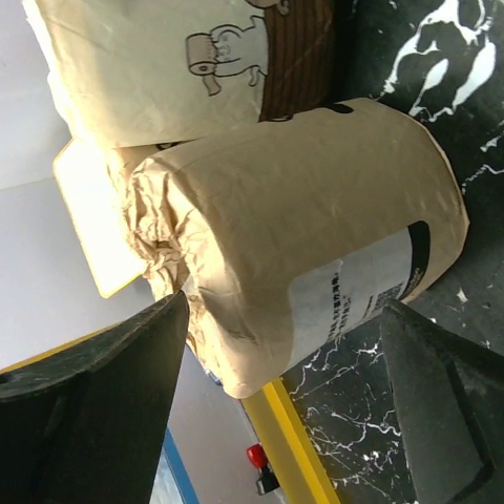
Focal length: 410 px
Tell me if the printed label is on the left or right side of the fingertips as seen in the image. Right.
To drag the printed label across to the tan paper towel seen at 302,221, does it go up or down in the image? Up.
